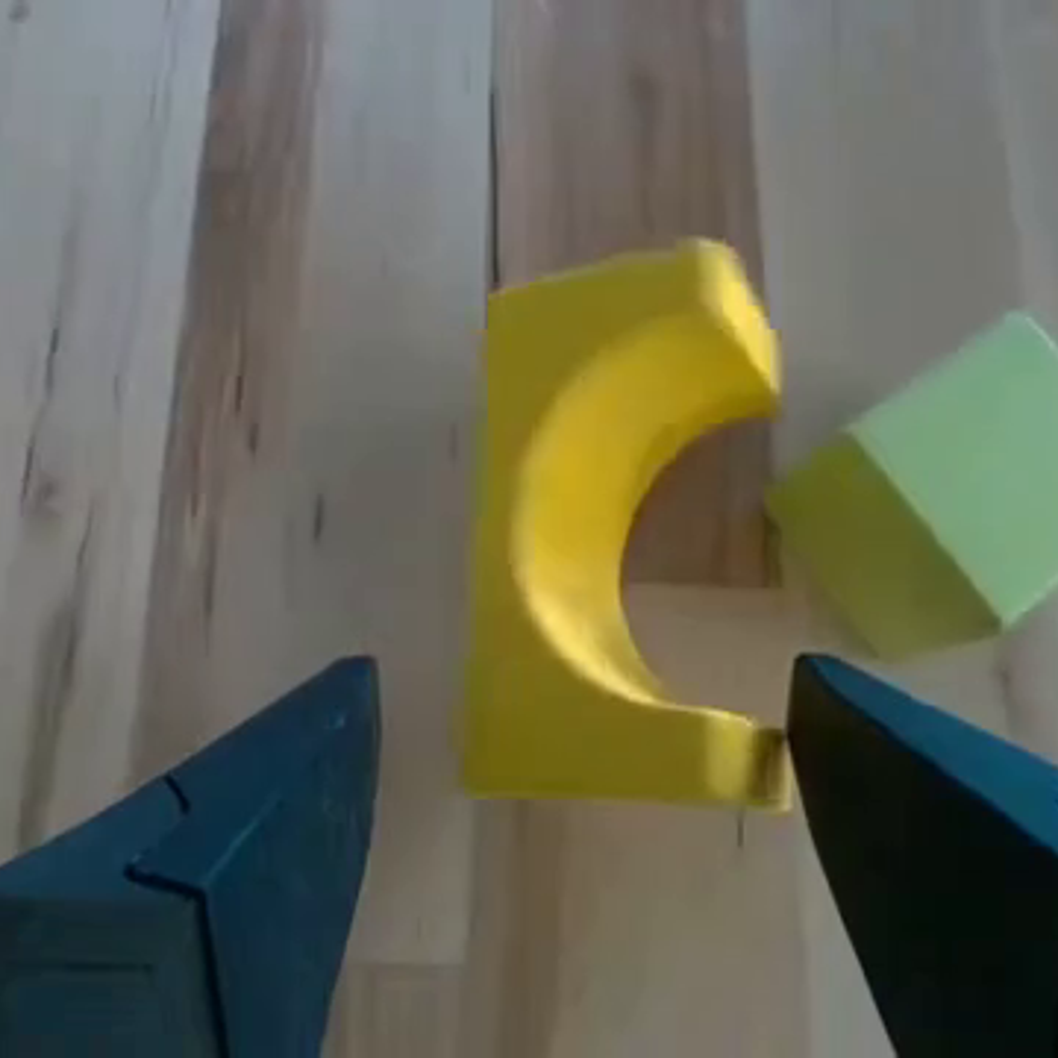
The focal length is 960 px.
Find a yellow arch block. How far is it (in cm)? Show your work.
Position in the image: (627, 348)
Edge pixels: (625, 257), (625, 797)
Apparent size = 797 - 257 = 540 px
True size ~ 6.1 cm
Distance from the camera = focal length * true size / apparent size = 960 * 6.1 / 540 = 10.8 cm
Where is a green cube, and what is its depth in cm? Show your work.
Position in the image: (980, 483)
Edge pixels: (884, 401), (1042, 598)
Apparent size = sqrt((1042 - 884)**2 + (598 - 401)**2) = 253 px
True size ~ 2.9 cm
Distance from the camera = focal length * true size / apparent size = 960 * 2.9 / 253 = 11.0 cm
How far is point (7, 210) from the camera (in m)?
0.142
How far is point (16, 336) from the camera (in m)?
0.137
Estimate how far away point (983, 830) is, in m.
0.070
